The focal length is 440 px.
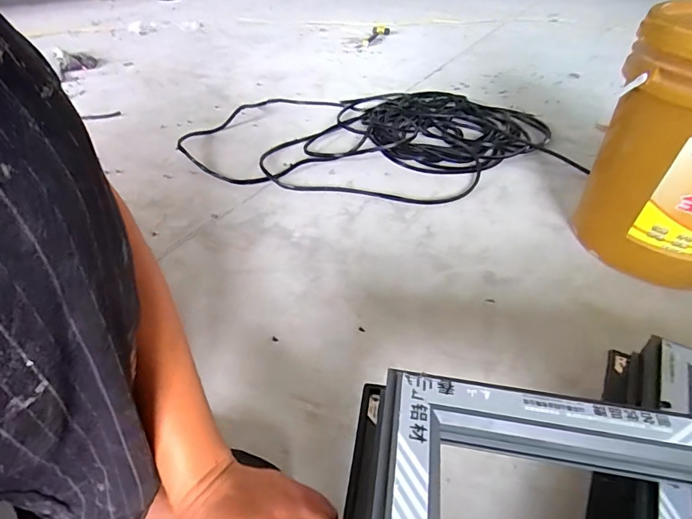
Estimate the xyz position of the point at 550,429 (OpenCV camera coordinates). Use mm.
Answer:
(169, 141, 366)

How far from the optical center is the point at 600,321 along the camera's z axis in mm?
654

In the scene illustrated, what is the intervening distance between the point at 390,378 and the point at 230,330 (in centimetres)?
31.6

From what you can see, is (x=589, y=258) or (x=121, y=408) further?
(x=589, y=258)

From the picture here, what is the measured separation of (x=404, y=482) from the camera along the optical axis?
1.075 feet

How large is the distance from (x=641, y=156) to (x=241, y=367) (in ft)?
2.210

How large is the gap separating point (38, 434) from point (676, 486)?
1.656 ft

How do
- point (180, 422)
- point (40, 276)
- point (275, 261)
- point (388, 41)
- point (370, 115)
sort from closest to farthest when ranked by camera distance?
1. point (40, 276)
2. point (180, 422)
3. point (275, 261)
4. point (370, 115)
5. point (388, 41)

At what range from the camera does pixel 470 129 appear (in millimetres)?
1142

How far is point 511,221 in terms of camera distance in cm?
87.6

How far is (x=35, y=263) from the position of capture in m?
0.144

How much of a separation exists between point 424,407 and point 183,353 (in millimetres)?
209

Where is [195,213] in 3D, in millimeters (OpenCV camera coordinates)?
(-306, -93, 882)

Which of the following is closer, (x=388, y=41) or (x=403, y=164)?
(x=403, y=164)

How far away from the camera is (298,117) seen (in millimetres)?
1243

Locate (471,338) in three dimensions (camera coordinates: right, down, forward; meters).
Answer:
(0.180, 0.113, 0.634)

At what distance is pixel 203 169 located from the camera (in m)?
1.003

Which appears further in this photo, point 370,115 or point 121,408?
point 370,115

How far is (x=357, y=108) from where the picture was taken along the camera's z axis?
1.281 metres

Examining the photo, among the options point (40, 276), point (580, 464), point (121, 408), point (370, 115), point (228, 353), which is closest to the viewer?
point (40, 276)

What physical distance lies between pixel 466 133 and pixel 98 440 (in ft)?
3.494

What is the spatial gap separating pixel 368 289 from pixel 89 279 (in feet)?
1.878

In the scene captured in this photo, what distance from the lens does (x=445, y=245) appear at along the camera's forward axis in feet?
2.669
